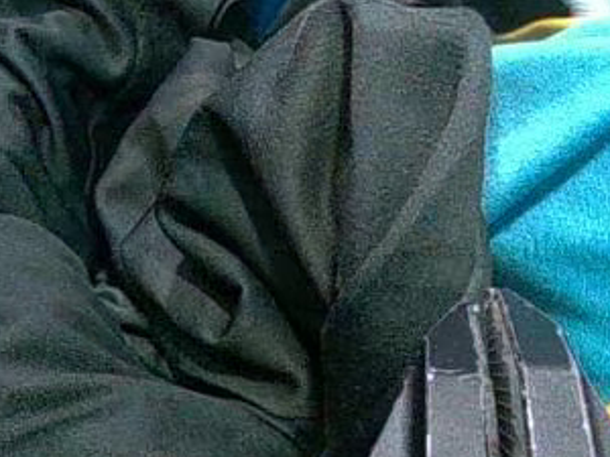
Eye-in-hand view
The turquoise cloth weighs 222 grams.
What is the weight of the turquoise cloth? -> 222 grams
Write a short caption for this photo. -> A closed gripper hovers near crumpled black fabric and a bright blue cloth.
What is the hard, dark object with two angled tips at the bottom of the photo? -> A robot gripper
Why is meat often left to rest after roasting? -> Resting helps the meat keep its juices when it is cut.
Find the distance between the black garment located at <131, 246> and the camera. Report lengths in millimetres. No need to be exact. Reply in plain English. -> Around 212 millimeters.
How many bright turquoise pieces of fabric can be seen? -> There is one bright turquoise piece of fabric.
